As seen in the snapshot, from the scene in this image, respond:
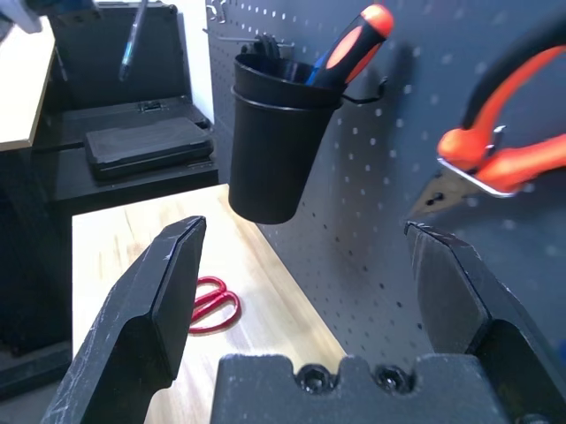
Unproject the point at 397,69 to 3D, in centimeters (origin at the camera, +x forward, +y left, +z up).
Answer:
(25.1, -8.5, 10.2)

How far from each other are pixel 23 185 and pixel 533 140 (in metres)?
0.76

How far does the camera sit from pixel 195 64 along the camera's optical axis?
4.421 feet

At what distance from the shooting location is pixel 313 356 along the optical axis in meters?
0.41

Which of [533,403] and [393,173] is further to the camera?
[393,173]

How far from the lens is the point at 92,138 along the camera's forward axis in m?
1.00

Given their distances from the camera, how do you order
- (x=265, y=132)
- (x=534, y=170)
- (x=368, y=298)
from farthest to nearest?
(x=368, y=298) > (x=265, y=132) > (x=534, y=170)

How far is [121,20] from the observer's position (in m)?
1.28

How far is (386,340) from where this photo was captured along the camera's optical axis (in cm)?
33.5

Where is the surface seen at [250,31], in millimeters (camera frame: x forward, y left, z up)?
(457, 37, 234)

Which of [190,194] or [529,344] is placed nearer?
[529,344]

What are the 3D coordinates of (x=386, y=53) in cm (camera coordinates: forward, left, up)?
(25.8, -7.9, 11.6)

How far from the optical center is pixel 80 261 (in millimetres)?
525

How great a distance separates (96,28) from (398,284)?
141.9cm

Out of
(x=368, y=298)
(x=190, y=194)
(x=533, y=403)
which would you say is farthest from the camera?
(x=190, y=194)

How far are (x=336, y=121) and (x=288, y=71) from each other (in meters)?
0.07

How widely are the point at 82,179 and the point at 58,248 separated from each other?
0.829 ft

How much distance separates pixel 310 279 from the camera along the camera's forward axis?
18.22 inches

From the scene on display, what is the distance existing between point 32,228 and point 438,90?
0.75 m

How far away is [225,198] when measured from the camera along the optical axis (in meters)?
0.68

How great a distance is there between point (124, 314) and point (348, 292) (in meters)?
0.33

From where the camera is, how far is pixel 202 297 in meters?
0.47

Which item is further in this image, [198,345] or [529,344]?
[198,345]
